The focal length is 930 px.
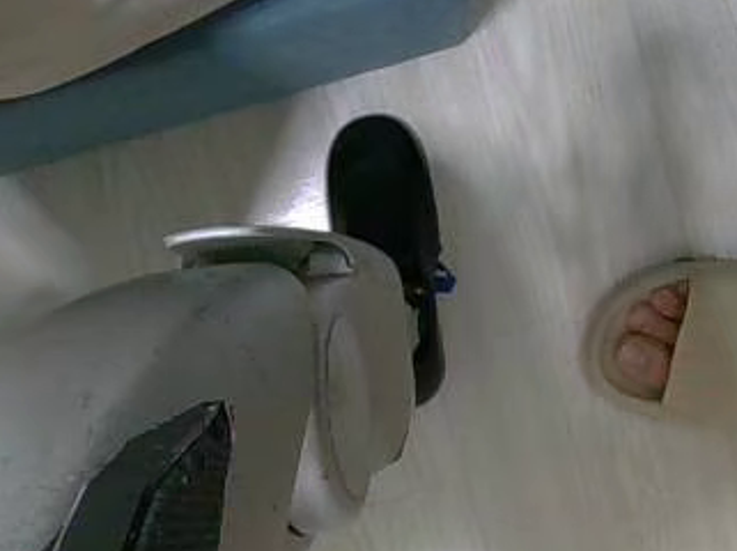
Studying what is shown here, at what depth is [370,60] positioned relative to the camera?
24.48 inches

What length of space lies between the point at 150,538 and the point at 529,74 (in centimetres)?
60.4

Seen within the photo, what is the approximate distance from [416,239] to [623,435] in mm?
212

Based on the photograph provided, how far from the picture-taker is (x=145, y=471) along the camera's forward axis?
93 millimetres

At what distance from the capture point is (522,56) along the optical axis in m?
0.650

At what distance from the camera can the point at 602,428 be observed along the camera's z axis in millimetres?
680

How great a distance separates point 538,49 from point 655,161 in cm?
11.3

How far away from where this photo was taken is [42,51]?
35.6cm

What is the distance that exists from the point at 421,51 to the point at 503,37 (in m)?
0.062

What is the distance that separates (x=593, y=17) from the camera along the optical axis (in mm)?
643

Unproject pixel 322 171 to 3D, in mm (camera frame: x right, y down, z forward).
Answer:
(-32, -72, 663)

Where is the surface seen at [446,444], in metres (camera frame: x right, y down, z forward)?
(0.057, 0.125, 0.687)

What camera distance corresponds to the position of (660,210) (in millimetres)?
657

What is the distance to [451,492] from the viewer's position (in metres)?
0.691

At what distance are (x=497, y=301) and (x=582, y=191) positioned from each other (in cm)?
9.9

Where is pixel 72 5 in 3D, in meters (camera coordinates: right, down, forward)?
(-0.105, -0.095, 0.343)

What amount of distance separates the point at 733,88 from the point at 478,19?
0.603 feet

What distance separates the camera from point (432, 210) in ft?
2.135

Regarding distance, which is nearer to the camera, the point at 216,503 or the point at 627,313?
the point at 216,503

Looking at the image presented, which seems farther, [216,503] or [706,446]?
[706,446]
